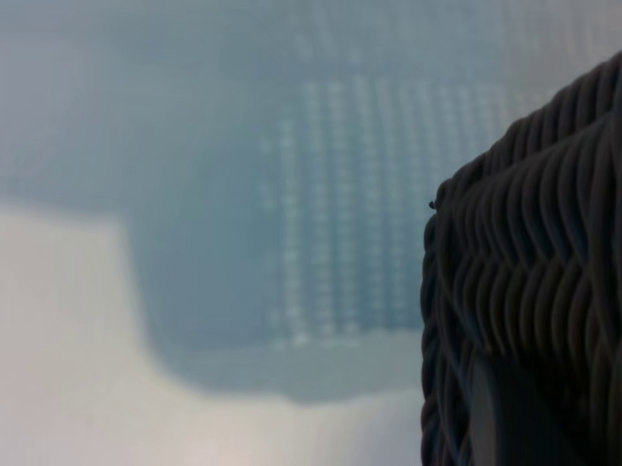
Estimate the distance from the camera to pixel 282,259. Measured from the camera, pixel 282,259 is 0.164 m away.
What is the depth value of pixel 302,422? Pixel 302,422 sits 0.164 m from the camera.
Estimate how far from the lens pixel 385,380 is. The camera depth at pixel 385,380 is 0.177 m.
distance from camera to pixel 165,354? Measured from the camera, pixel 165,354 is 0.149 m away.
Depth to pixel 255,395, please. Along the camera's viewing axis, pixel 255,395 is 0.158 m out.
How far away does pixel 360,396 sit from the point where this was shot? From the lens, pixel 360,396 is about 0.173 m away.
